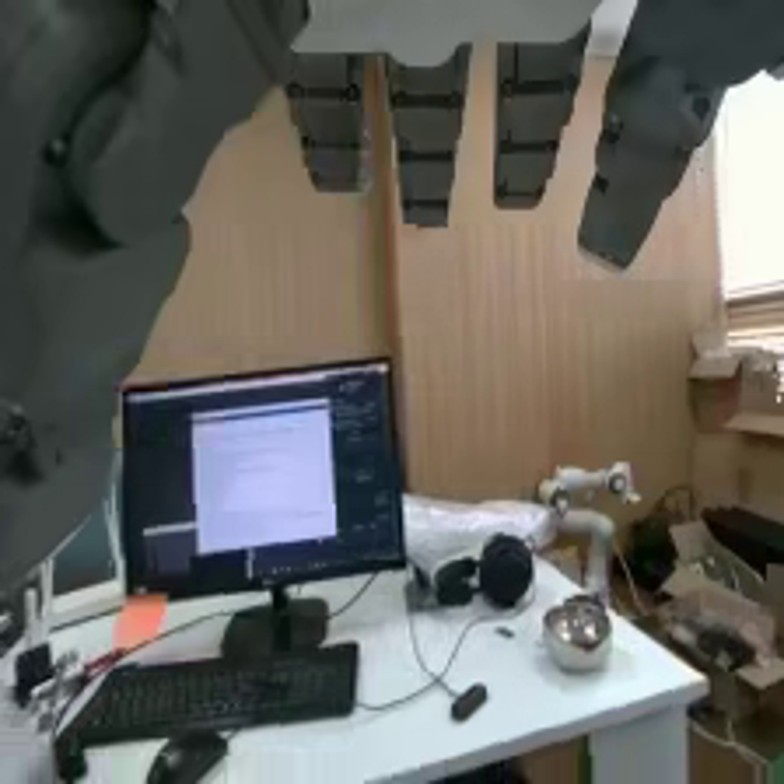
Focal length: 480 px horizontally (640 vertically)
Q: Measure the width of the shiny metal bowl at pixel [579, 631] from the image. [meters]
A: approx. 0.106 meters
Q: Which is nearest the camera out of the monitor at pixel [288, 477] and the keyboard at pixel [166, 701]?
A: the keyboard
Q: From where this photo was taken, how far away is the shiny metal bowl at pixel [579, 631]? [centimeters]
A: approx. 78.0 centimeters
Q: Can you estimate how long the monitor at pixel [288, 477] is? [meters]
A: approx. 0.537 meters
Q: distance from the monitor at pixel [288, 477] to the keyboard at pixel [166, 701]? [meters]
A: approx. 0.346 meters
